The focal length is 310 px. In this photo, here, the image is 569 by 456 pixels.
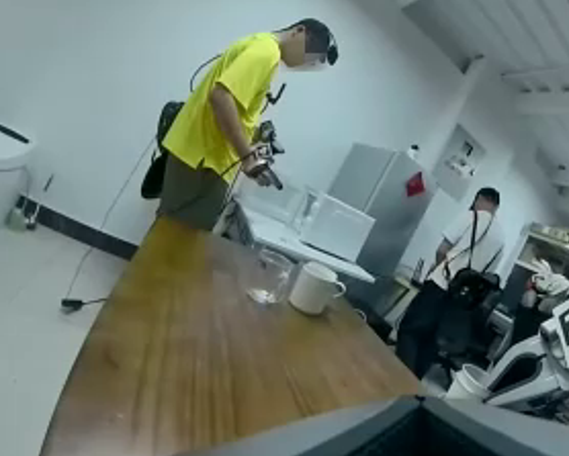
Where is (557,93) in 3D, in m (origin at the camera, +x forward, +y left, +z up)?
(1.938, -2.350, 1.338)

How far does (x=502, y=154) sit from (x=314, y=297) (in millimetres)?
2951

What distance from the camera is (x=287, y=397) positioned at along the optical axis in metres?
0.411

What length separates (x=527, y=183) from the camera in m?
2.929

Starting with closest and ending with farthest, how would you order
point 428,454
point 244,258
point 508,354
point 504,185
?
point 428,454
point 508,354
point 244,258
point 504,185

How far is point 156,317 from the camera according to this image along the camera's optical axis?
484 millimetres

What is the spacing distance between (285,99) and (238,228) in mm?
968

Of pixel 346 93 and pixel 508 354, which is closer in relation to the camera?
pixel 508 354

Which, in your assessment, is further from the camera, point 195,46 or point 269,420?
point 195,46

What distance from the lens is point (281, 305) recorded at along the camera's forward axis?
2.412 ft

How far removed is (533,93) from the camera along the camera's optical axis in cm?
221.6

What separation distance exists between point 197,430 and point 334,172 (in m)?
2.243

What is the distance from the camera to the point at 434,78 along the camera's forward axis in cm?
240.3

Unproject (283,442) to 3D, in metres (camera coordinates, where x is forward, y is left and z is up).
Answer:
(0.074, 0.004, -0.056)

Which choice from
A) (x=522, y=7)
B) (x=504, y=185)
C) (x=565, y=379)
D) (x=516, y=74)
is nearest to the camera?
(x=565, y=379)

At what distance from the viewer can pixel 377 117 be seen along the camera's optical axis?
7.804ft

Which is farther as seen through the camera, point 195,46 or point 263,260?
point 195,46

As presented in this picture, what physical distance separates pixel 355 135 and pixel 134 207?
65.63 inches

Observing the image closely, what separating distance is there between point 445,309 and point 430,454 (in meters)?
1.945

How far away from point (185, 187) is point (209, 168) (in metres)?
0.129

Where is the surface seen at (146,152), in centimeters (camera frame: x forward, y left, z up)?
(213.4, 92.7, 48.7)

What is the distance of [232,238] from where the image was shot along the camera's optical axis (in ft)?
7.602

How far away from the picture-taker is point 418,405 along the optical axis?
0.287 feet
